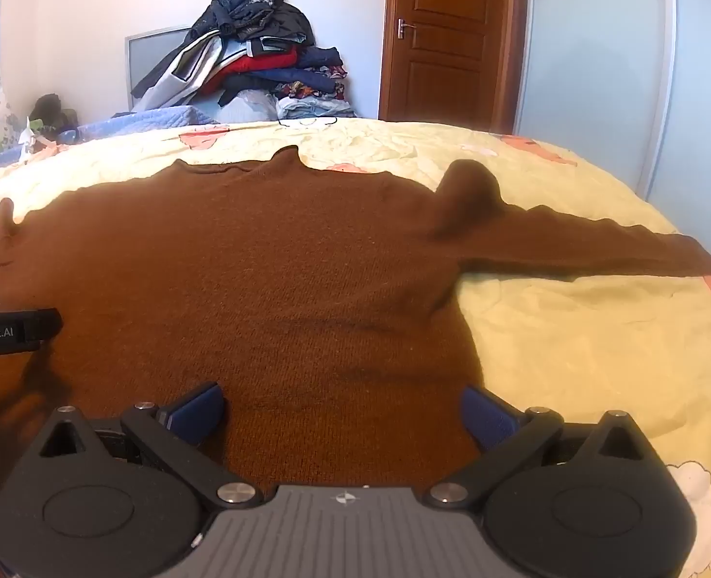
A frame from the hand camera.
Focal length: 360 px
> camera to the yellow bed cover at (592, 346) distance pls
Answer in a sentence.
From where the picture was taken, the yellow bed cover at (592, 346) is about 0.6 ft away.
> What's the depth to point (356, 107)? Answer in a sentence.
Relative to the camera, point (356, 107) sits at a depth of 7.2 ft.
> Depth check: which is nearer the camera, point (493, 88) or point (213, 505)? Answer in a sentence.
Comparing point (493, 88) with point (213, 505), the nearer to the camera is point (213, 505).
